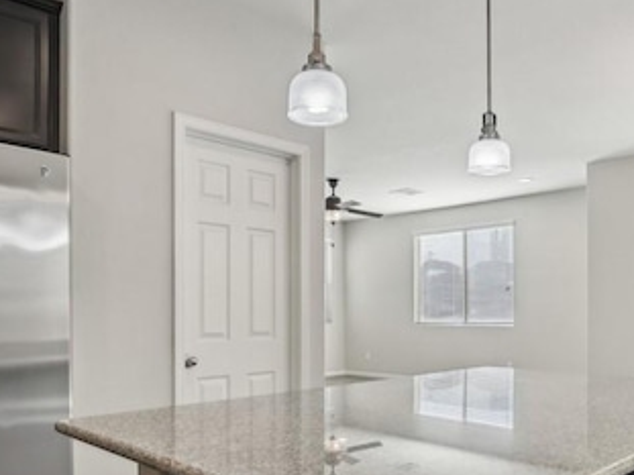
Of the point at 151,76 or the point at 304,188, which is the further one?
the point at 304,188

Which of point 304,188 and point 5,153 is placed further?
point 304,188

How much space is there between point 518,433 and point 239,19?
8.99ft

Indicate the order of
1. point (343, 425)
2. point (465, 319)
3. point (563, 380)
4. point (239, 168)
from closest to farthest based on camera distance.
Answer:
point (343, 425) → point (563, 380) → point (239, 168) → point (465, 319)

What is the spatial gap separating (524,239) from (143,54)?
21.6 feet

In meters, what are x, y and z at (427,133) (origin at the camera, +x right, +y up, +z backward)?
(0.99, 0.90, -5.58)

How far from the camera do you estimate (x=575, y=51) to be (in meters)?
3.80

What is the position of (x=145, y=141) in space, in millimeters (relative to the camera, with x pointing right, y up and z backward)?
(-762, 418, -2952)

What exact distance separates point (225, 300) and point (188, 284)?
0.80 ft

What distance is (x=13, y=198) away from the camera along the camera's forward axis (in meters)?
2.42

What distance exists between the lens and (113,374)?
2.72 metres

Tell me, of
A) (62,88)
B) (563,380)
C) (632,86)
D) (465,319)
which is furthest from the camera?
(465,319)

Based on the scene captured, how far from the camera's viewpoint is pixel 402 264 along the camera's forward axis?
9.90m

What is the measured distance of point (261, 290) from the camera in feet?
11.2

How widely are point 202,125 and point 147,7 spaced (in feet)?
1.82

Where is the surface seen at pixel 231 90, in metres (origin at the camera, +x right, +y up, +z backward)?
(-0.42, 0.73, -3.33)

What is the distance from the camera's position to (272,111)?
3.50 meters

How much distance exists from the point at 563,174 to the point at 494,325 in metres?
2.54

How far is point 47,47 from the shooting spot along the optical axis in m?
2.80

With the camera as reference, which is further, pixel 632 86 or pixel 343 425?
pixel 632 86

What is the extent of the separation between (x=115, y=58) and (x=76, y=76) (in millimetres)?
215

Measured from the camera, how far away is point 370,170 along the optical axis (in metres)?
6.99

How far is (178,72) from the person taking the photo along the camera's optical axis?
3.13 metres
